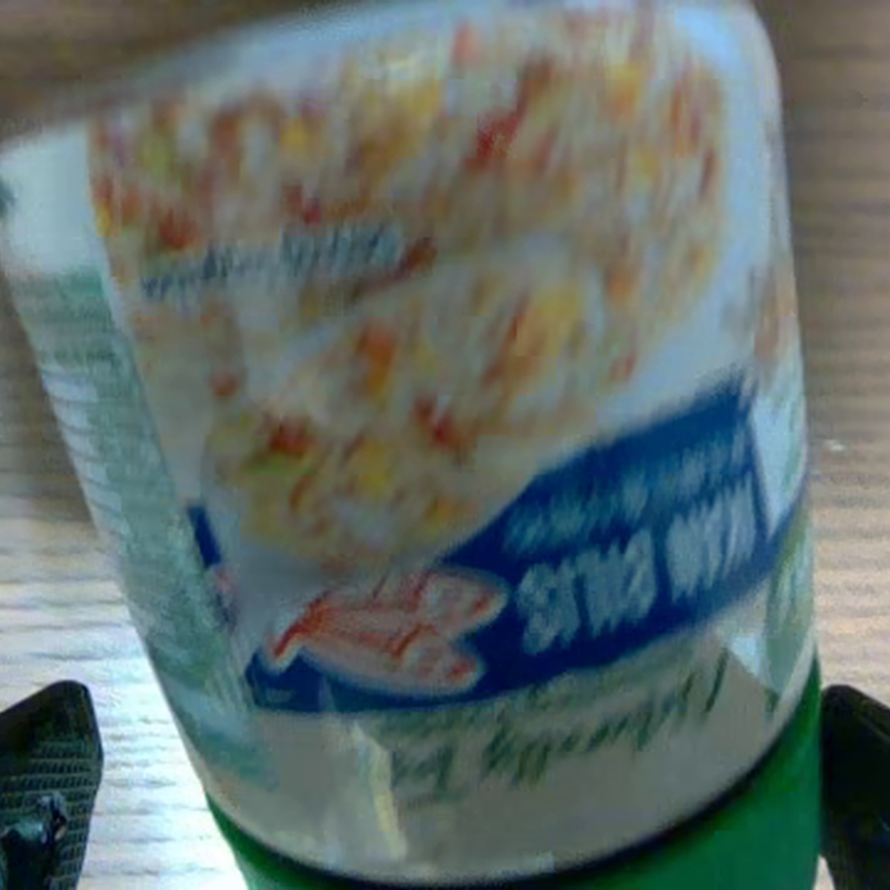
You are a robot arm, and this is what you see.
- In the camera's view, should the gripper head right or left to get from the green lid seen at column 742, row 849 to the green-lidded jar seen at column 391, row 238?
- left
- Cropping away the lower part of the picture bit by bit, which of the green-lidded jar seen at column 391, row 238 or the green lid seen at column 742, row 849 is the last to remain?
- the green-lidded jar
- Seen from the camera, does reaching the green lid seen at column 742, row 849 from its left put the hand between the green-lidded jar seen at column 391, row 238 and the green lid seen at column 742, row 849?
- yes
